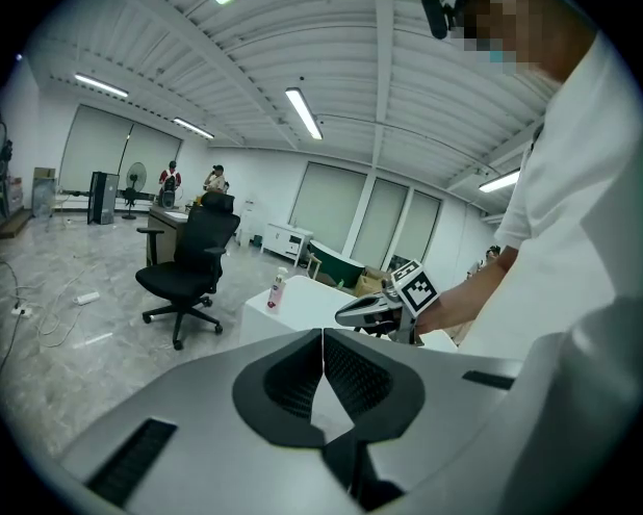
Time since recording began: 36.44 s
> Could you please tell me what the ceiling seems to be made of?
Corrugated metal, painted white
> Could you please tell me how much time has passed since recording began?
36.44 s
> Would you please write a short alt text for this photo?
A fisheye view past a gripper's dark jaws shows a person in a white top working at a white table in a bright room.
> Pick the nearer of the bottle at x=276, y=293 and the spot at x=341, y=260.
bottle at x=276, y=293
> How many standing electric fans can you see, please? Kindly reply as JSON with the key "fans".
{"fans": 1}
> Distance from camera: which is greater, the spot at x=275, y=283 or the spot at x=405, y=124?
spot at x=405, y=124
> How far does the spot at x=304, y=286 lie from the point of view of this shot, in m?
1.25
